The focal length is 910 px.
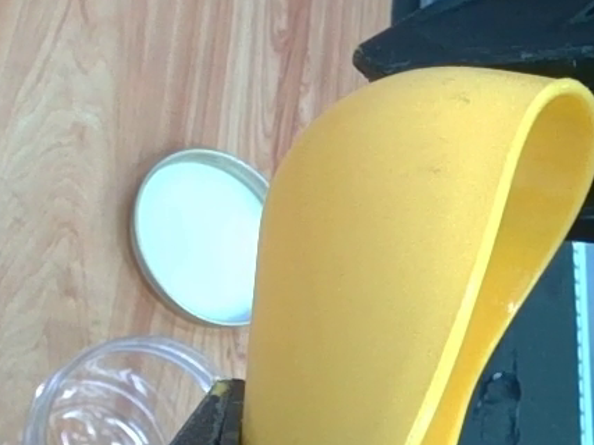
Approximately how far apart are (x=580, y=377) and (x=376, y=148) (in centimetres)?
46.1

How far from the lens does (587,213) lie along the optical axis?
6.80 inches

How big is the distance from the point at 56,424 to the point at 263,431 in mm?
268

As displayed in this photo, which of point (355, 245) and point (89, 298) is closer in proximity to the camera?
point (355, 245)

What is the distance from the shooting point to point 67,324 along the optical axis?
37.2cm

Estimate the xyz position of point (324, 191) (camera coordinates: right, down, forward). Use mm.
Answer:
(4, -4, 120)

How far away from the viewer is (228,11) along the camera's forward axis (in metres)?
0.487

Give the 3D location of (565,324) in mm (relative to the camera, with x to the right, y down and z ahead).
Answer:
(165, 63, 551)

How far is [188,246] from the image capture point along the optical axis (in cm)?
41.7

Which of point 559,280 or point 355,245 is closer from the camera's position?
point 355,245

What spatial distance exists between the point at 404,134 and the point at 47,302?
27.8cm

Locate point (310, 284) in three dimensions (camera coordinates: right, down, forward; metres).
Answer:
(0.002, 0.008, 0.113)

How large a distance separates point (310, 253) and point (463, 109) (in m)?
0.030

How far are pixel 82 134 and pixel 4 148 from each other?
0.038 meters

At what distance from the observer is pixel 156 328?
0.395 m

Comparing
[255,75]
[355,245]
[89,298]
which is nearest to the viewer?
[355,245]

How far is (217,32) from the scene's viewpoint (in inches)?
18.83

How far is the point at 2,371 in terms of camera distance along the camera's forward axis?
349mm

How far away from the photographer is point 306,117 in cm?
49.4

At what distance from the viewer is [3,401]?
0.345 m

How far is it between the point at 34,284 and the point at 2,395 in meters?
0.048

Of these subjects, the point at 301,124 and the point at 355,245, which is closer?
the point at 355,245

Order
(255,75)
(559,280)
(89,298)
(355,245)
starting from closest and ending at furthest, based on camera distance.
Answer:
(355,245) → (89,298) → (255,75) → (559,280)
